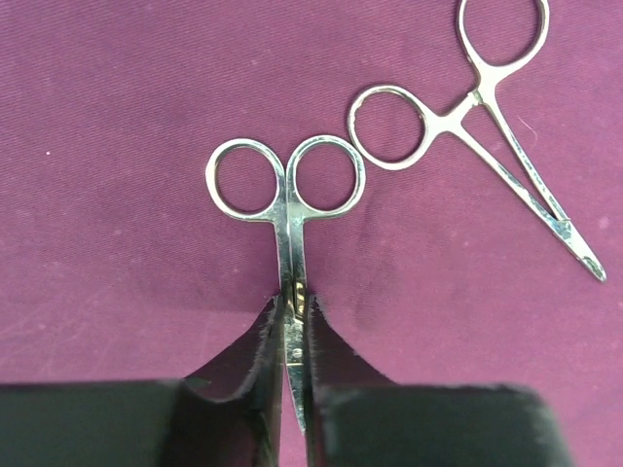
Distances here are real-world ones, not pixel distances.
1. what is distance between the spot at (102,255) and the spot at (58,61)
6.4 centimeters.
2. Does the spot at (58,61) lie farther from the camera than the spot at (587,347)?
No.
3. Which one is farther, camera-wise: the spot at (289,95) or the spot at (102,255)?
The spot at (102,255).
4. I want to know how far the spot at (18,34) is from the camera.
10.6 centimeters.
